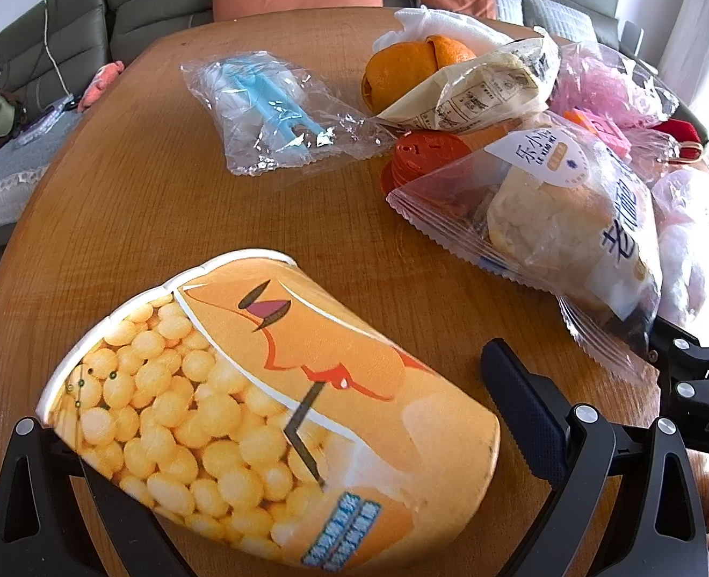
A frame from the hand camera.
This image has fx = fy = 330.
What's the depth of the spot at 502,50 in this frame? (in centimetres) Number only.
9.5

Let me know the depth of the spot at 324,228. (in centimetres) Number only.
14.6

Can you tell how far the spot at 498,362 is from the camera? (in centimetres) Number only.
9.6

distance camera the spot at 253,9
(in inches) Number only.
27.3

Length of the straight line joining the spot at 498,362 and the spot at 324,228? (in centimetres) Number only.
9.2

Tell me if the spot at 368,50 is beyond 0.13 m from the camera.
yes

